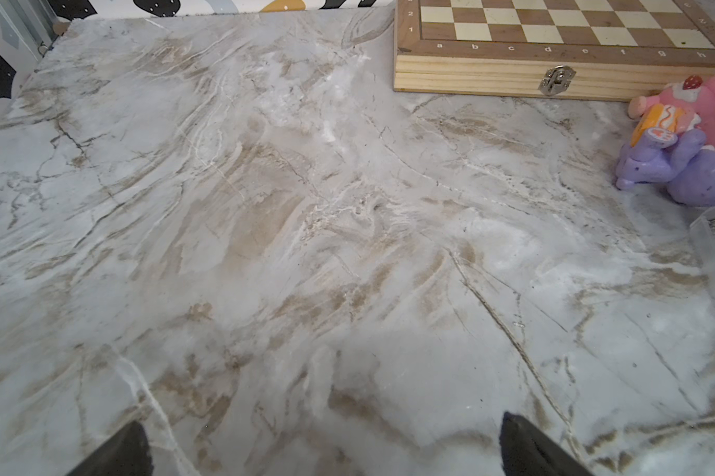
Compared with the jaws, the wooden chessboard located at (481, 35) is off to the right.
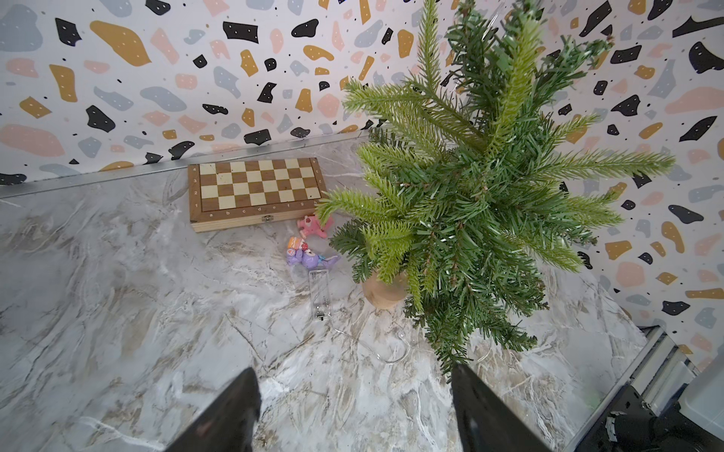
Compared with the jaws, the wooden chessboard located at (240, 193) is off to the left.
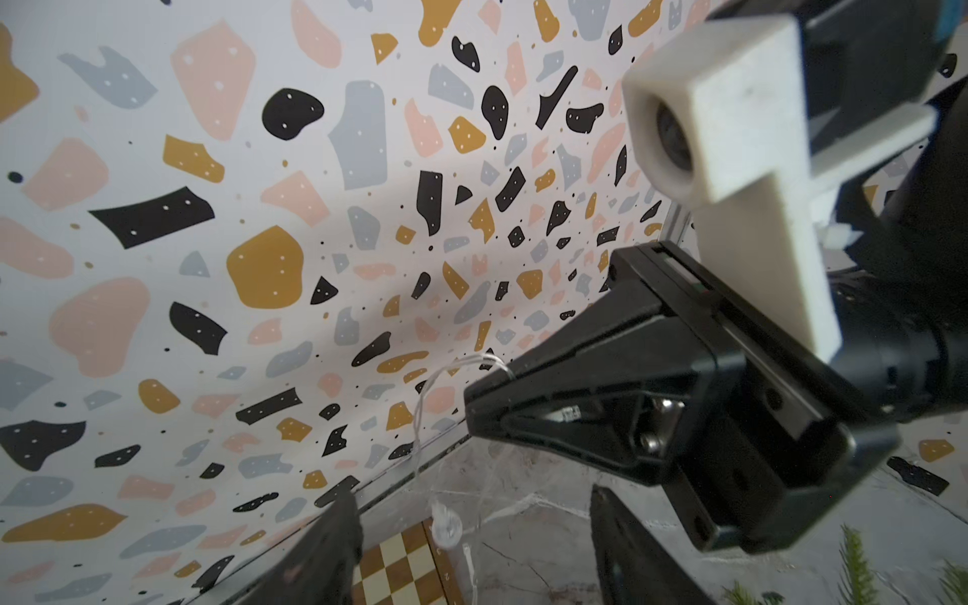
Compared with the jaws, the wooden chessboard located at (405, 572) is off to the left.
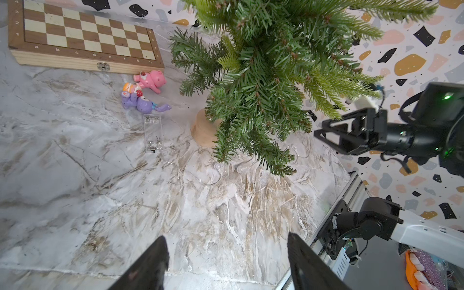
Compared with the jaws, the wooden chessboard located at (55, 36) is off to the left.
